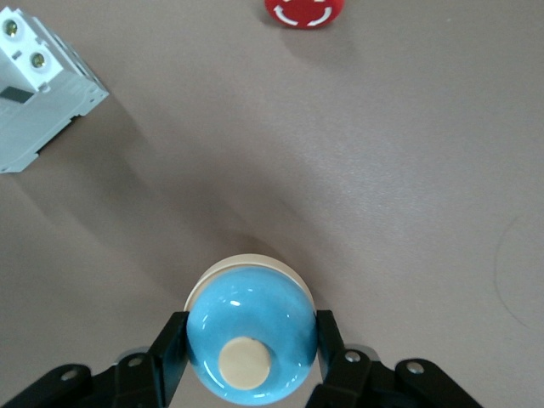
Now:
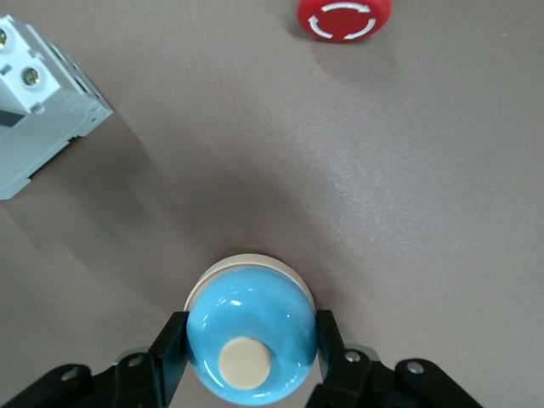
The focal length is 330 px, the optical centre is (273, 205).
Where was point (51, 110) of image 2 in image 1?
[55, 90]
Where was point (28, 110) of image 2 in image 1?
[36, 88]
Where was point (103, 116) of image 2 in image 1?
[100, 98]
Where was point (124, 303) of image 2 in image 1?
[122, 263]
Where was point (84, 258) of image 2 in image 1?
[86, 223]
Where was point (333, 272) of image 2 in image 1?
[304, 232]
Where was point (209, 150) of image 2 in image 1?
[193, 125]
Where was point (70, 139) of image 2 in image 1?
[72, 118]
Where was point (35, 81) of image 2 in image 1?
[41, 64]
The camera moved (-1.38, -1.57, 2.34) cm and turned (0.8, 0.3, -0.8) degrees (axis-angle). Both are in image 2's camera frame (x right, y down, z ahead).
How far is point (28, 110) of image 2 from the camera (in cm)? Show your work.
Same point in image 1: (36, 88)
Lens distortion: small
Without the rotation = (36, 88) rotated by (-0.8, -0.3, 0.8) degrees = (36, 89)
Parallax in y = 89 - 110 = -21 px
Pixels from centre = 89 - 205 = -116 px
Depth = (focal length * move down - pixels from centre * move ahead) / parallax = (330 * (-1.57) - (-116) * 2.34) / (-21) = (-518.1 - (-271.44)) / (-21) = -246.66 / (-21) = 11.7 cm
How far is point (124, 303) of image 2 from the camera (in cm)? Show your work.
Same point in image 1: (122, 263)
Lens distortion: small
Without the rotation = (122, 263) rotated by (-0.8, -0.3, 0.8) degrees = (119, 266)
Parallax in y = 266 - 303 = -37 px
Pixels from centre = 266 - 205 = 61 px
Depth = (focal length * move down - pixels from centre * move ahead) / parallax = (330 * (-1.57) - 61 * 2.34) / (-37) = (-518.1 - 142.74) / (-37) = -660.84 / (-37) = 17.9 cm
